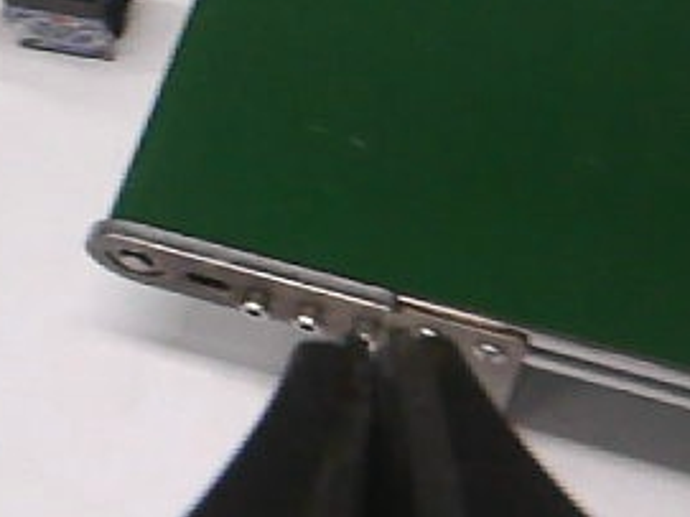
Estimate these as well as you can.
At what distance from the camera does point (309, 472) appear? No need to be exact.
roughly 9 cm
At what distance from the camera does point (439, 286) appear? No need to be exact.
roughly 31 cm
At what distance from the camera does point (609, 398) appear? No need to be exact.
roughly 37 cm
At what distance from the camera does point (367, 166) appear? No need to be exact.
roughly 33 cm
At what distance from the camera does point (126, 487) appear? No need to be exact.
roughly 36 cm
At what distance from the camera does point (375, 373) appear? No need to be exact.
roughly 12 cm
